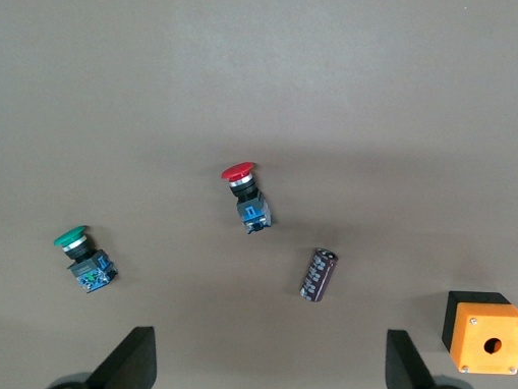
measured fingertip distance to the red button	0.304 m
